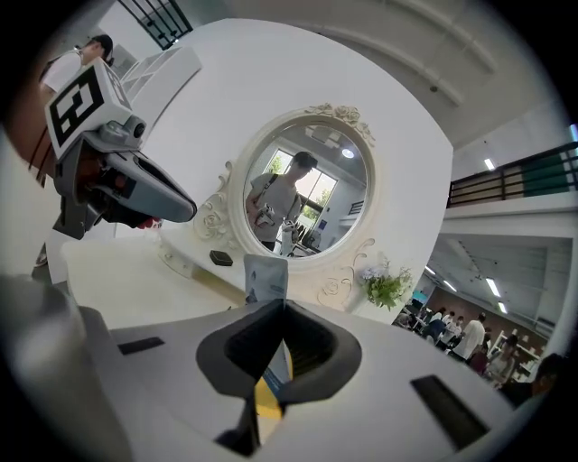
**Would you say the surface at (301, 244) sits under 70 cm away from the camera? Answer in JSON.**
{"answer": true}

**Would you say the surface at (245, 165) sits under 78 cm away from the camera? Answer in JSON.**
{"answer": true}

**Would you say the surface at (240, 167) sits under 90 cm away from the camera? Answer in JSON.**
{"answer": true}

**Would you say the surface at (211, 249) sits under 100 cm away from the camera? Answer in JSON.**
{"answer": true}

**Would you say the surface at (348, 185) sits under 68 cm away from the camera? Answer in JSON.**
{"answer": true}

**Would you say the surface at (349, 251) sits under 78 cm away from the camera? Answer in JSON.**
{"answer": true}

